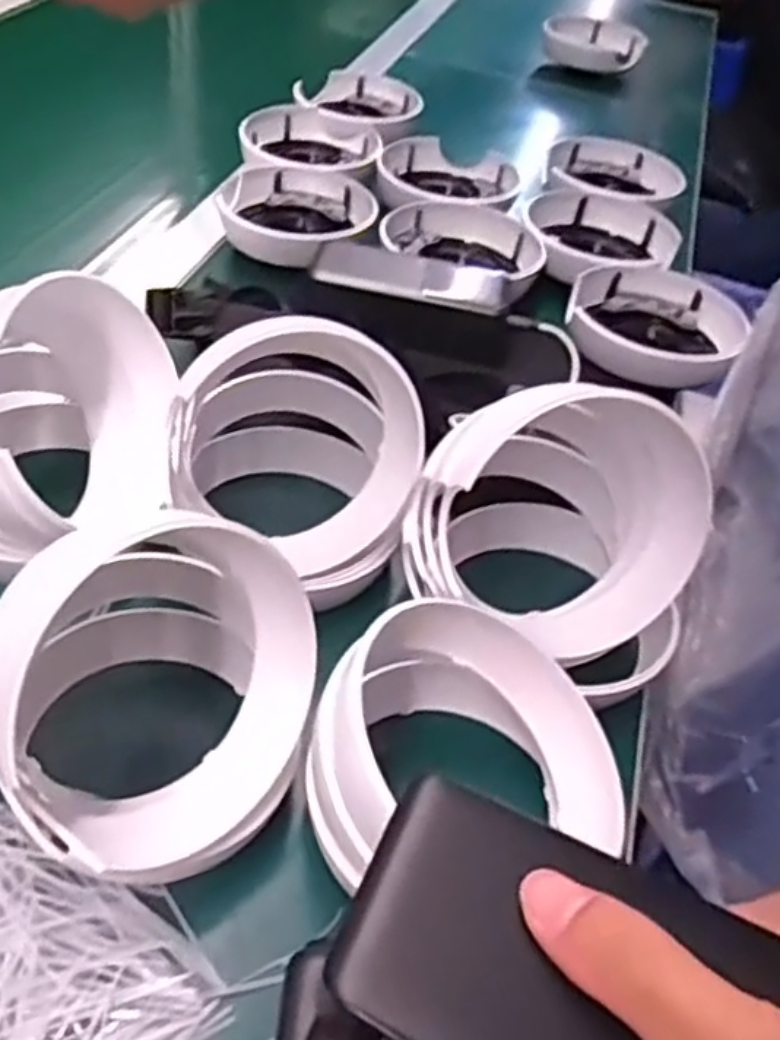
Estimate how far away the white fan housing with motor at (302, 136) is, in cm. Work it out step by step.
Endpoints: (237, 131), (382, 146)
True span ≈ 12.3 cm
Span in pixels = √((382 − 237)² + (146 − 131)²) = 146 px
Focal length ≈ 900 px
Distance = focal length × true span ÷ span in pixels = 900 × 12.3 ÷ 146 = 75.8 cm
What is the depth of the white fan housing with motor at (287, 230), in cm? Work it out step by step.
Endpoints: (215, 200), (377, 219)
True span ≈ 12.3 cm
Span in pixels = √((377 − 215)² + (219 − 200)²) = 163 px
Distance = focal length × true span ÷ span in pixels = 900 × 12.3 ÷ 163 = 67.9 cm
